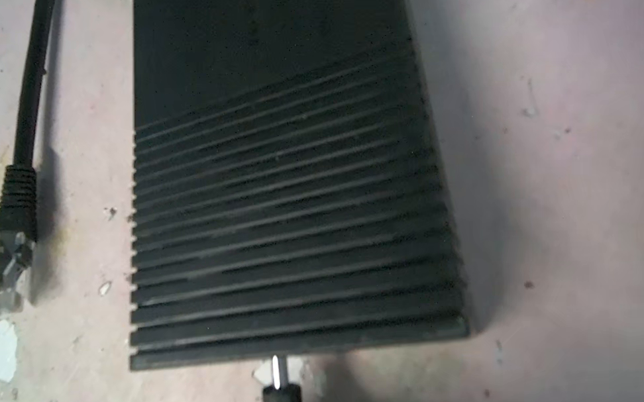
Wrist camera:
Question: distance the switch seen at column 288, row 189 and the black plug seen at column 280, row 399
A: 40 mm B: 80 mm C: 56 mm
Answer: A

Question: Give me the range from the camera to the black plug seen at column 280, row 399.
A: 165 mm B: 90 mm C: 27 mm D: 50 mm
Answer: B

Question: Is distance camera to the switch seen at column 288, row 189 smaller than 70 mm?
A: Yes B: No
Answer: B

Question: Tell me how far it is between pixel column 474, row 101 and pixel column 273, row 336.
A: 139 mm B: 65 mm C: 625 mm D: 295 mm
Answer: B

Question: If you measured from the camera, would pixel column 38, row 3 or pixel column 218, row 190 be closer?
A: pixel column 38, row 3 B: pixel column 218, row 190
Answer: B

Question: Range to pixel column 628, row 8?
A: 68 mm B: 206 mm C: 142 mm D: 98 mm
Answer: D

